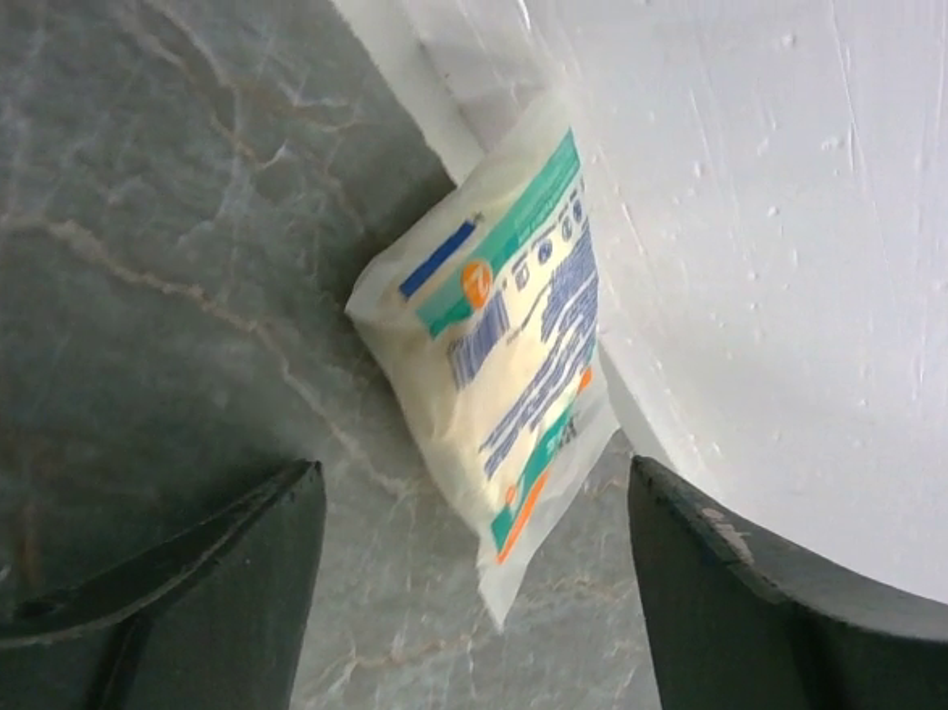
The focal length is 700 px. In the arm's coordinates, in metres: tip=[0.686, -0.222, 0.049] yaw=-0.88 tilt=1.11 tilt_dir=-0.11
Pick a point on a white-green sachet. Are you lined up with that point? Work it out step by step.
White-green sachet: pixel (506, 371)
Going straight down, the gripper lands at: (418, 464)
Offset right in the image ~ 0.019 m
Offset up in the image ~ 0.020 m
Image right, in the arm's axes = (cos(yaw), sin(yaw)) = (cos(-0.88), sin(-0.88)) = (0.637, -0.771)
Image up, in the arm's axes = (-sin(yaw), cos(yaw)) = (0.771, 0.637)
Move = offset right * image right + offset up * image up = 0.019 * (0.637, -0.771) + 0.020 * (0.771, 0.637) = (0.028, -0.002) m
New position = tip + move = (0.686, -0.222) + (0.028, -0.002) = (0.714, -0.224) m
Distance to move = sqrt(0.028**2 + (-0.002)**2) = 0.028 m
Lined up (within 0.02 m)? 0.028 >= 0.02, so no
